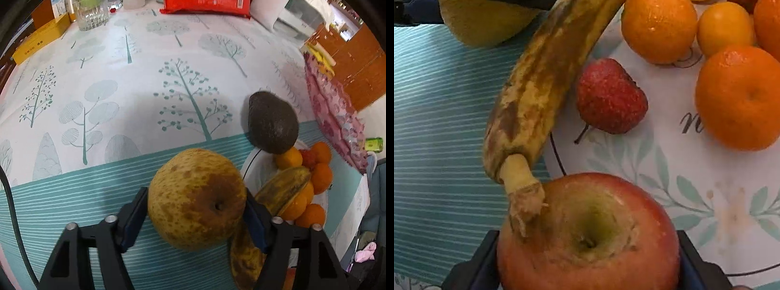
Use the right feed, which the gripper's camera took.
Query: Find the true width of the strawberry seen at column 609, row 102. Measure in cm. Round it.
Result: 3 cm
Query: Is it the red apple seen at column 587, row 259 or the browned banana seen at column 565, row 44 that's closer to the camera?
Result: The red apple
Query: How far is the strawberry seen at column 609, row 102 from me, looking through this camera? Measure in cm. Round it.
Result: 12 cm
